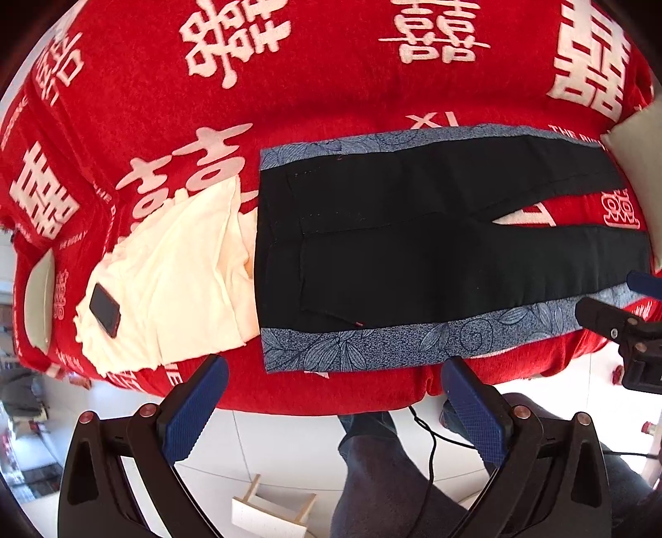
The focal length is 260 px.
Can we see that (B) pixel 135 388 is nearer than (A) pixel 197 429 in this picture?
No

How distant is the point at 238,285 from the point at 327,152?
0.833ft

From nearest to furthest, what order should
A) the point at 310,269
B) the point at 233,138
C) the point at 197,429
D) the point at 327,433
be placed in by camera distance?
the point at 197,429
the point at 310,269
the point at 233,138
the point at 327,433

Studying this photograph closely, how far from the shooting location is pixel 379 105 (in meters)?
0.397

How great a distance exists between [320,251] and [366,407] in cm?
23.0

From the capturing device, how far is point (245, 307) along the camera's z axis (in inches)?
13.49

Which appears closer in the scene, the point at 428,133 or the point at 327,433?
the point at 428,133

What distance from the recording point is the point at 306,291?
1.069 feet

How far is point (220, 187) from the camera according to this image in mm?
408

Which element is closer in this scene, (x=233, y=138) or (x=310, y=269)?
(x=310, y=269)

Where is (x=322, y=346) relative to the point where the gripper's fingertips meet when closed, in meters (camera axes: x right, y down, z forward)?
(-0.013, 0.049, 0.188)

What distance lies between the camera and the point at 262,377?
34.4cm

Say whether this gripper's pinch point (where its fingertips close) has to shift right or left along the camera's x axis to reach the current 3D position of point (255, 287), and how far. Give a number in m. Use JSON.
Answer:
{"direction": "left", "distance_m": 0.106}

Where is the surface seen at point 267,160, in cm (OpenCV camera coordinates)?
(-11.1, -20.3, 39.1)

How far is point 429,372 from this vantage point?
12.80 inches

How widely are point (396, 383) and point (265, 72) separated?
0.532 m

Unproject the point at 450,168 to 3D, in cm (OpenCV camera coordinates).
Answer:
(18.6, -17.7, 34.3)

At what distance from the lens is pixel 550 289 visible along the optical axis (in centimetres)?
26.7

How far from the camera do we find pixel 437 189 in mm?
339

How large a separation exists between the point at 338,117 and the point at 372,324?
38.8cm

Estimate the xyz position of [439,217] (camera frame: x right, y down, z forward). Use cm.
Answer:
(14.6, -8.5, 32.0)

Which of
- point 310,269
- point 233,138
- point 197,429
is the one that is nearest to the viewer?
point 197,429

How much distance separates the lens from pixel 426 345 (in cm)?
30.7

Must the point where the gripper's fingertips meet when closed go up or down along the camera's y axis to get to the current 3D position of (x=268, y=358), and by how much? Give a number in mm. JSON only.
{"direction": "down", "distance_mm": 67}

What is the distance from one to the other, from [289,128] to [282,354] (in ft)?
1.344

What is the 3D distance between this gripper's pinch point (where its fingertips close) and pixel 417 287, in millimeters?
211

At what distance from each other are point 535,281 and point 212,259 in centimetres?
47.7
